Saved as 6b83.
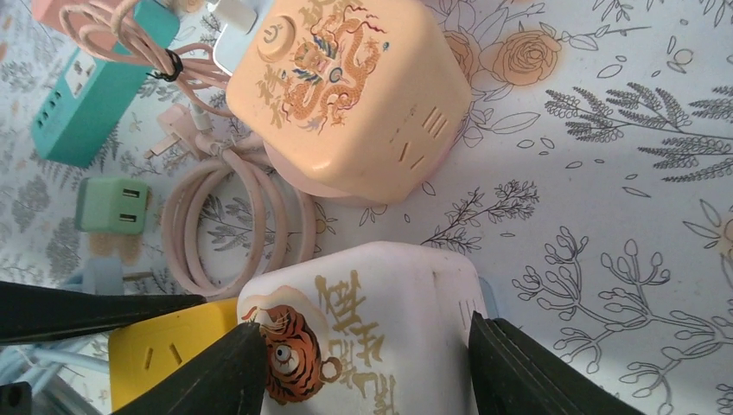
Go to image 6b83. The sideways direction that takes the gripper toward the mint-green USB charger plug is left.
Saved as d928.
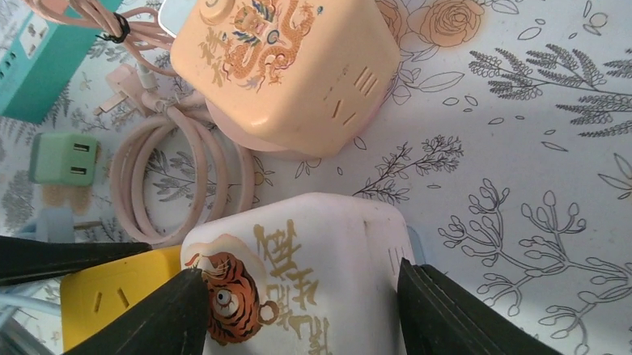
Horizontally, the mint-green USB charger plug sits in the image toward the left.
